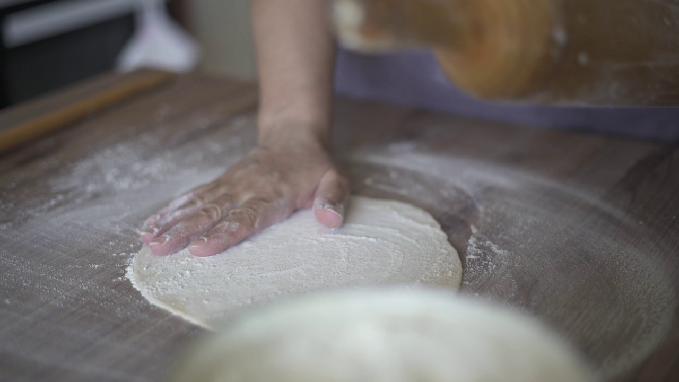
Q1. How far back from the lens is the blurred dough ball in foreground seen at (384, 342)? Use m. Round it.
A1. 0.55 m

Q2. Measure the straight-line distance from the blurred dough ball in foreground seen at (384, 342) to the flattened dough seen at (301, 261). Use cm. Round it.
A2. 10 cm

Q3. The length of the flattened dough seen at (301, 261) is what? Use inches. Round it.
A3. 8 in

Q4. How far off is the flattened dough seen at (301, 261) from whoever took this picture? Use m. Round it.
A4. 0.63 m

